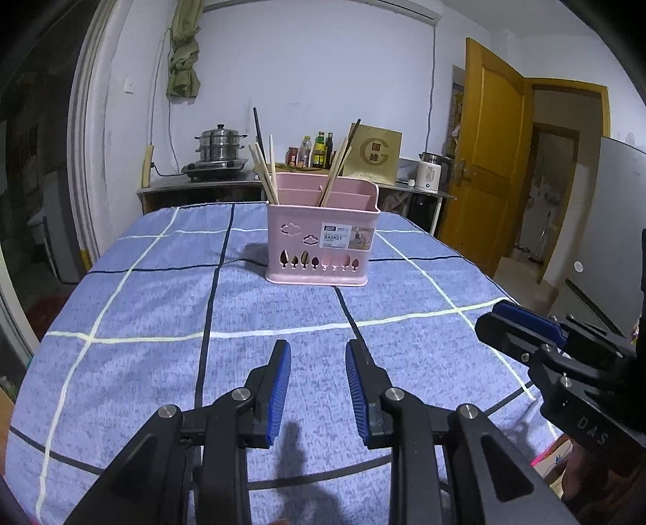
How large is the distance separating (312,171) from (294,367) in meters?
1.180

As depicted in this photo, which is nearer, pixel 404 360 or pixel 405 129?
pixel 404 360

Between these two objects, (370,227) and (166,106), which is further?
(166,106)

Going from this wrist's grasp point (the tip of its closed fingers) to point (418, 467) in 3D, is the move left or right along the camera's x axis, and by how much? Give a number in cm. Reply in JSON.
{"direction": "right", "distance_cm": 2.5}

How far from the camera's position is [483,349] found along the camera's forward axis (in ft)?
0.835

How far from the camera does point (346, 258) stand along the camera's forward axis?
0.335 m

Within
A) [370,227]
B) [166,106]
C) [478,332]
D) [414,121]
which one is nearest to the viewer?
[478,332]

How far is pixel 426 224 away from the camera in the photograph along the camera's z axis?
5.006 ft

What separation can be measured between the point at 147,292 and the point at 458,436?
359mm

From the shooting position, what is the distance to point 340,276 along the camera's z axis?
1.148 ft

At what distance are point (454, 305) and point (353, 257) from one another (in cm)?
16.9

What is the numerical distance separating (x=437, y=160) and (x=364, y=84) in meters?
0.751

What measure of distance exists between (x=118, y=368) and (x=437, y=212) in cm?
160.9

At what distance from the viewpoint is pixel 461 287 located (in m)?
0.377

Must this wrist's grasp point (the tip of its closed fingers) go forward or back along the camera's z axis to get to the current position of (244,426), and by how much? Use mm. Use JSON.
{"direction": "back", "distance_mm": 66}

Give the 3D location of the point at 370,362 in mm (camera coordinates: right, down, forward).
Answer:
(21, 33, 99)

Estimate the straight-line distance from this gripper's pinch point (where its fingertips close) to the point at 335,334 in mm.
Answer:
136

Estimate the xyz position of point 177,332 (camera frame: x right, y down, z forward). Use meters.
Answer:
(-0.154, 0.054, 0.232)

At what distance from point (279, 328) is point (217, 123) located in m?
1.650

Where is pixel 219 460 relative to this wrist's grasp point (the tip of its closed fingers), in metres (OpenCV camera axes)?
(-0.025, 0.011, -0.083)

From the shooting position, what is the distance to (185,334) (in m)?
0.233

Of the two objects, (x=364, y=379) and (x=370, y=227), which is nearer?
(x=364, y=379)

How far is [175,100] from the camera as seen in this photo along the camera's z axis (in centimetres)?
112.9

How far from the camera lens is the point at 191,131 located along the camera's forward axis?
1.286 metres

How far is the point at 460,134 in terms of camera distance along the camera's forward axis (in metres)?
1.194

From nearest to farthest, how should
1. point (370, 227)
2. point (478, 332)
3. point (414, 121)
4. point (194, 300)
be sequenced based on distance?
point (478, 332)
point (194, 300)
point (370, 227)
point (414, 121)

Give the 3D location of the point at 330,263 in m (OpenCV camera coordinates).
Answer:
(0.015, -0.027, 0.338)
